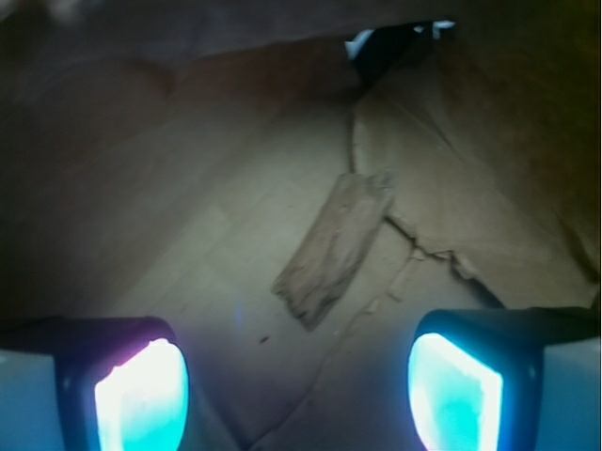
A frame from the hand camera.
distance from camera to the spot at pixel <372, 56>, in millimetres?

About 139 millimetres from the camera.

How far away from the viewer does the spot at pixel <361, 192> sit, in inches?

The depth is 4.5 inches.

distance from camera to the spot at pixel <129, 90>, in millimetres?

Looks like 90 millimetres.

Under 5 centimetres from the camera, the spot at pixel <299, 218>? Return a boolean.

False

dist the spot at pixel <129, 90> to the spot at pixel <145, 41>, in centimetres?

Estimated: 1.7 centimetres.

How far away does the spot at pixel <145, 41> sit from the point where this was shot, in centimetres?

Estimated at 7.8 centimetres.

